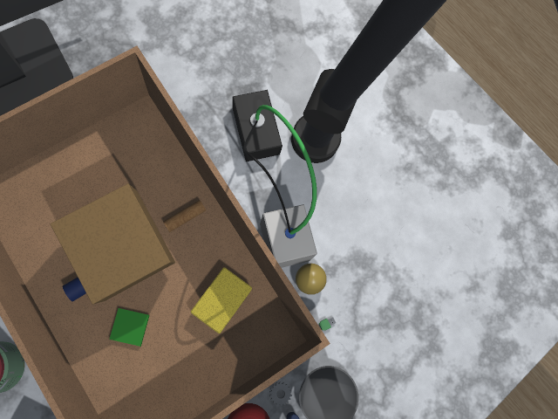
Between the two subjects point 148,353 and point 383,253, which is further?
point 383,253

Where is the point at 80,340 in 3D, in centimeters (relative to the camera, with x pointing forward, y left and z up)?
(96.6, 35.9, -23.6)

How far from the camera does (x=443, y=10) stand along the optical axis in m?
1.915

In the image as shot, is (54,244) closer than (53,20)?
Yes

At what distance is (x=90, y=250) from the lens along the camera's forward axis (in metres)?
0.874

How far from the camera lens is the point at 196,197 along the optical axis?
1046mm

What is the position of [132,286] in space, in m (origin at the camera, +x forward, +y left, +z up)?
(0.996, 0.273, -0.144)

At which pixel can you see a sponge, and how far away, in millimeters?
(221, 300), 971 millimeters

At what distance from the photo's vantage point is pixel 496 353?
103.5 centimetres

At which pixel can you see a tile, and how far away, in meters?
[129,327], 0.970 meters

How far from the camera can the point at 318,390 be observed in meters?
0.984

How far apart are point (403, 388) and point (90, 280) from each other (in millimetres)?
598

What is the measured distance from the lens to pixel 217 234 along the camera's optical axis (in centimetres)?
103.4

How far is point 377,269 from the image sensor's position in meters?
1.051

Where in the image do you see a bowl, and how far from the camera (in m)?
(329, 394), 0.984 m

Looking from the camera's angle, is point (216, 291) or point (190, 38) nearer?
point (216, 291)

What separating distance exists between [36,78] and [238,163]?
1.434ft

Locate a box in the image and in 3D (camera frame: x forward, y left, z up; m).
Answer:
(112, 243), at (0.879, 0.274, -0.057)

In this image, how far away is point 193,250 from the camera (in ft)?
3.353

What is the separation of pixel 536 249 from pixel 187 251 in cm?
70.3

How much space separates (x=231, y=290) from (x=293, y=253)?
0.137 meters
